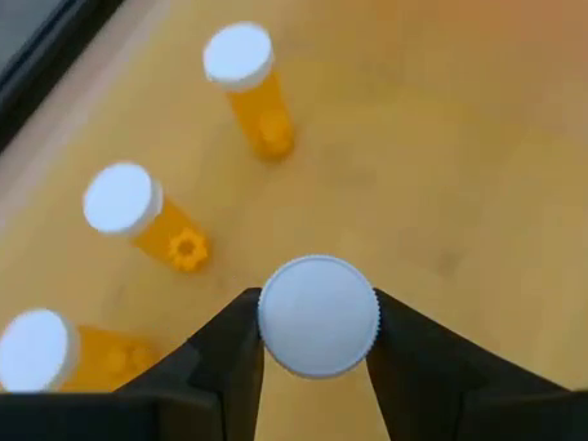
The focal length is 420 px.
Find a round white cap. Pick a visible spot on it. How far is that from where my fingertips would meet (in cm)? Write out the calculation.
Where the fingertips would meet: pixel (315, 309), depth ≈ 11.0 cm
Round white cap: pixel (317, 316), depth ≈ 9.0 cm
Ahead = object depth - fingertip depth = 9.0 - 11.0 = -2.0 cm
Right of the fingertips ≈ -0.1 cm
Down from the fingertips ≈ -0.2 cm
Distance = √(ahead² + right² + down²) = √((-2.0)² + (-0.1)² + (-0.2)²) = 2.0 cm
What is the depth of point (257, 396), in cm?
9.1
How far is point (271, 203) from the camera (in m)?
0.199
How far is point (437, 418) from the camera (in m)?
0.066
